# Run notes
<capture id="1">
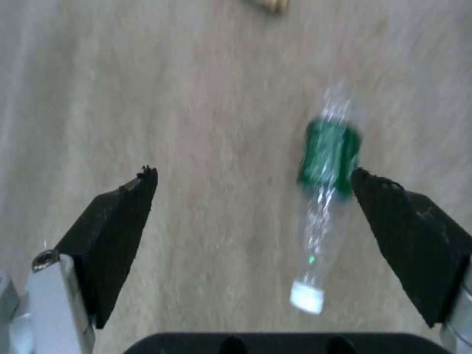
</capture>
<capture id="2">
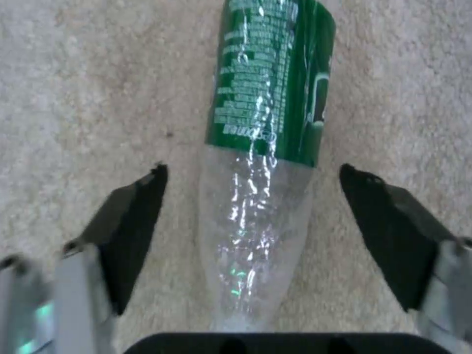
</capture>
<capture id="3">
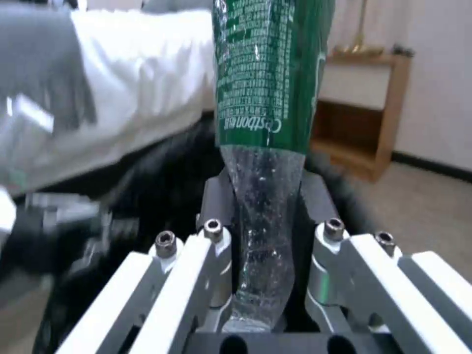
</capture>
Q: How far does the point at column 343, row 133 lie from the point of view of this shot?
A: 149.6 cm.
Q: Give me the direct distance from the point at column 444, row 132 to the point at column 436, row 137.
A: 3.4 cm.
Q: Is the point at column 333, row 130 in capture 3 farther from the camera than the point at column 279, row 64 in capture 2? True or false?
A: True.
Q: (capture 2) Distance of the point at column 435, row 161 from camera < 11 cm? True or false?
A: False.
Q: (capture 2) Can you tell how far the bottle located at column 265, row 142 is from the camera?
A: 10.8 cm.
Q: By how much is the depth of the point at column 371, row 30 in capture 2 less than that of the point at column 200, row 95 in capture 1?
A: 18.6 cm.
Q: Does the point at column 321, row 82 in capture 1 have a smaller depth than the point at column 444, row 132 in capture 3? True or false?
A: True.
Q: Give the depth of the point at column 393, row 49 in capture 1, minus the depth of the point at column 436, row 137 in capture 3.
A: -92.0 cm.
